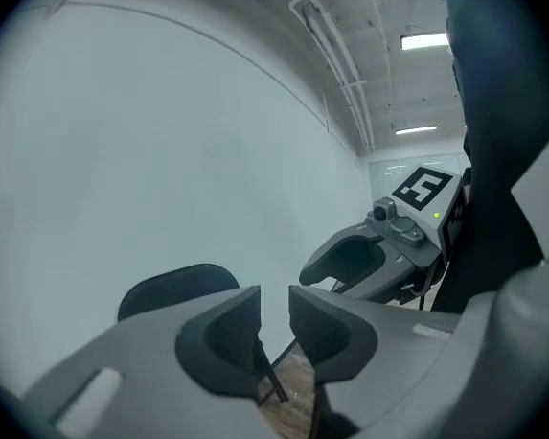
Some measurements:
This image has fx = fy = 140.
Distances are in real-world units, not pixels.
As the crow flies, pixel (328, 136) to pixel (185, 288) is 2.05 meters.
Pixel (193, 98) and pixel (365, 125) are 3.29 meters apart.
The segment joining pixel (313, 175) and pixel (260, 267) has a length of 0.93 meters.
Measured from the camera, pixel (260, 267) sits behind pixel (185, 288) by 0.30 meters.
Depth-wise, pixel (328, 136) exceeds pixel (193, 98) by 1.21 meters.
Pixel (365, 125) sits 2.38 meters from the camera.
As for pixel (313, 175) and pixel (339, 165), the farther away is pixel (339, 165).
